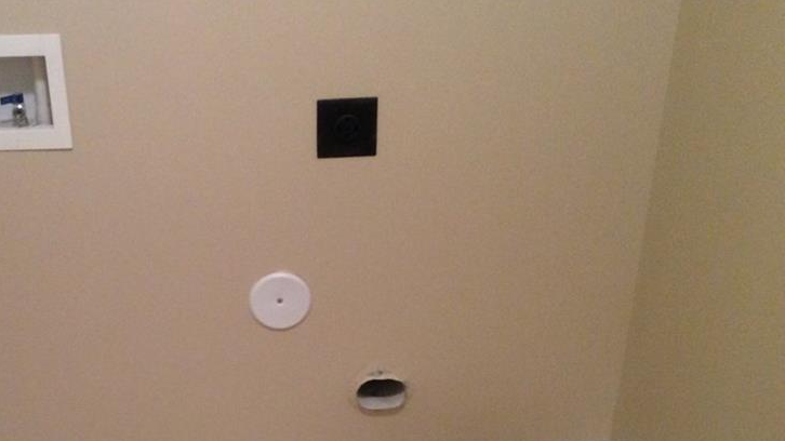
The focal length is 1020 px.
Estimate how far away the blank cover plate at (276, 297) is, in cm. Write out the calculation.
Edges: (249, 301), (311, 301)
True size ≈ 12.9 cm
Size in the image = 311 - 249 = 62 px
Distance = focal length · true size / size in the image = 1020 · 12.9 / 62 = 212.2 cm
